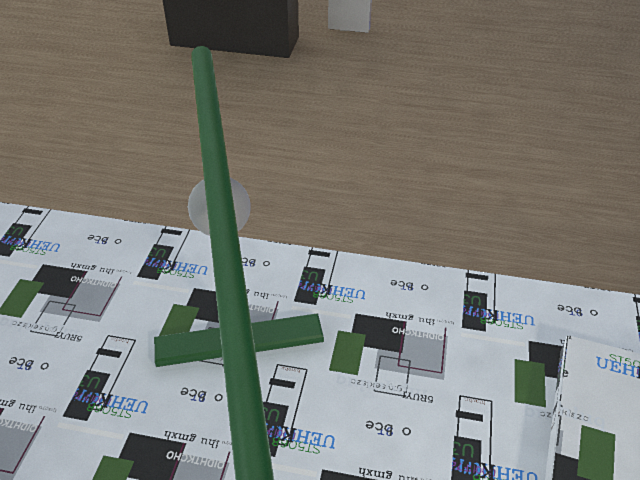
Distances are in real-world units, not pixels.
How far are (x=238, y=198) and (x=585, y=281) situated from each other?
1.467 metres

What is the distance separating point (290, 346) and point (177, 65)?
191.2 cm

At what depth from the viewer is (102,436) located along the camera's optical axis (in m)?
0.593

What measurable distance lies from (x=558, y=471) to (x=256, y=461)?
0.387 meters

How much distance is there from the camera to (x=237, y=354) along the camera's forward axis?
27.0 cm

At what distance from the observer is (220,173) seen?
351mm

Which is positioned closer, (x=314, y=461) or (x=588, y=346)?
(x=314, y=461)

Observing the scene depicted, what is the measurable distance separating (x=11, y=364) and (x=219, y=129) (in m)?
0.397

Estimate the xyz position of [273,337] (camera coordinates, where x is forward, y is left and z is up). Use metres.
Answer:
(0.655, 0.044, -0.093)

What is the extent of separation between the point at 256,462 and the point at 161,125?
6.515 feet

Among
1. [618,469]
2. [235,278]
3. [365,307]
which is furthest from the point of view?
[365,307]

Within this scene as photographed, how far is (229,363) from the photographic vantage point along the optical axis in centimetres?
26.8

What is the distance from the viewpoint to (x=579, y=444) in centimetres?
56.0

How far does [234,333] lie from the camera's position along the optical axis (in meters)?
0.277

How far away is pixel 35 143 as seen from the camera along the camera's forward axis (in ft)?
6.731

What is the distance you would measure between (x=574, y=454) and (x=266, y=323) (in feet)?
0.971

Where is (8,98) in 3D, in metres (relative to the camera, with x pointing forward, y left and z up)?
(2.225, 1.011, 0.459)

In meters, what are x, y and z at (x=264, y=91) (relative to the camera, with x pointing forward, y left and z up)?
(2.256, 0.183, 0.489)

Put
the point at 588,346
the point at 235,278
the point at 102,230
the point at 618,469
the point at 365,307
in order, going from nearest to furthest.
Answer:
the point at 235,278 → the point at 618,469 → the point at 588,346 → the point at 365,307 → the point at 102,230

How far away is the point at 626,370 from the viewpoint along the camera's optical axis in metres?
0.612

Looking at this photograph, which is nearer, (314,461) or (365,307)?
(314,461)

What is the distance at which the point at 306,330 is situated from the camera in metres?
0.661

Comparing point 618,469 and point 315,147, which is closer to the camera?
point 618,469
